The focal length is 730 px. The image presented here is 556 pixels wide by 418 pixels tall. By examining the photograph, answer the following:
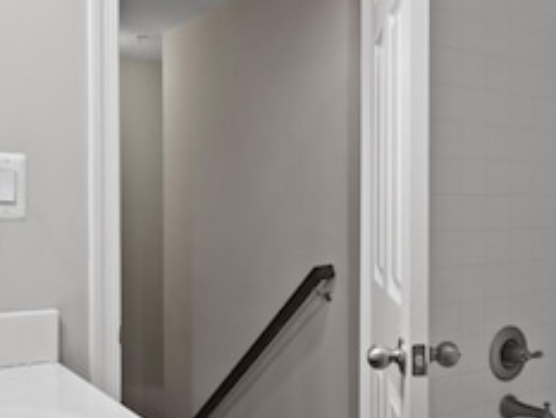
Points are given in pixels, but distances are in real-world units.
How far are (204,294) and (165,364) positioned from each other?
83 cm

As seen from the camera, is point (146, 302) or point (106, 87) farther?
point (146, 302)

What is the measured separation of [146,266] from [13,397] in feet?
14.5

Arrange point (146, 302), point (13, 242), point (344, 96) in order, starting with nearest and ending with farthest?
point (13, 242) → point (344, 96) → point (146, 302)

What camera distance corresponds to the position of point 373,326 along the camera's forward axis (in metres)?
1.89

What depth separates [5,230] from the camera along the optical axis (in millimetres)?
1421

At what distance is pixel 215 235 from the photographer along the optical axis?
4285mm

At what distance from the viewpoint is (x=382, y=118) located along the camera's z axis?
1742 millimetres

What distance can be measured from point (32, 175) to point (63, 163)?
59 millimetres

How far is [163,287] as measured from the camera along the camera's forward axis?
520cm

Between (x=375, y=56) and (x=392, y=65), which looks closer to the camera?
(x=392, y=65)

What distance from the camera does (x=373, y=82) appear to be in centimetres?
193

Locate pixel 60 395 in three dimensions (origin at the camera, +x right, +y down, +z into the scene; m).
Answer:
(-0.32, 0.28, 1.17)

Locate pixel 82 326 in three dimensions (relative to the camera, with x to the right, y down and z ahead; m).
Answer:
(-0.37, 0.23, 1.49)

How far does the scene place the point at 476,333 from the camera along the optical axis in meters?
2.04

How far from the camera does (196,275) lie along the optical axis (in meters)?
4.51

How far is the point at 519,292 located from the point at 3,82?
4.90 ft

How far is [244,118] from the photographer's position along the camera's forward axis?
4002 mm

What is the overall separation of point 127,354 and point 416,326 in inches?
166

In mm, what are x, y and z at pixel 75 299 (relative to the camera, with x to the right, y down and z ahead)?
(-376, 173, 1482)

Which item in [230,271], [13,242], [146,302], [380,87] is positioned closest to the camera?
[13,242]

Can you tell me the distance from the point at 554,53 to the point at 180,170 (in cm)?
301

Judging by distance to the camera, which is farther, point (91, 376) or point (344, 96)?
point (344, 96)
